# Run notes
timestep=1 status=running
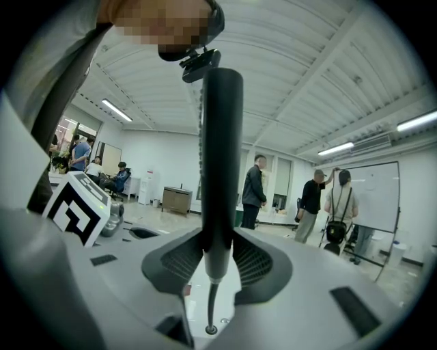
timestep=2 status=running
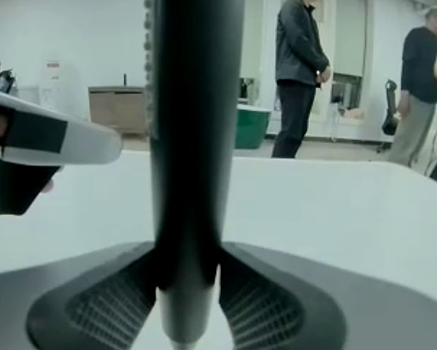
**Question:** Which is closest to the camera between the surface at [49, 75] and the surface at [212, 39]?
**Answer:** the surface at [212, 39]

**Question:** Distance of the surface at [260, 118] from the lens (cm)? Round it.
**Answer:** 251 cm

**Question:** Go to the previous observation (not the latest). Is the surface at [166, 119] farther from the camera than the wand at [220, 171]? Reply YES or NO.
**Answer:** YES

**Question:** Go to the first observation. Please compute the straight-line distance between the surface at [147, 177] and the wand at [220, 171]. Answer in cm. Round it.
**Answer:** 347 cm

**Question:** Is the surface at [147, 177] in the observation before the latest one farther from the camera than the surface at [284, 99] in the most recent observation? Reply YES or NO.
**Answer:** YES

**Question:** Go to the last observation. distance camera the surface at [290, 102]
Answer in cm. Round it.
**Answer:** 136 cm

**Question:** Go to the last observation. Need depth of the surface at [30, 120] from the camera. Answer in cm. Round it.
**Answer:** 8 cm

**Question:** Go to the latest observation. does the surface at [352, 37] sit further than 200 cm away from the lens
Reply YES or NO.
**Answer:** YES

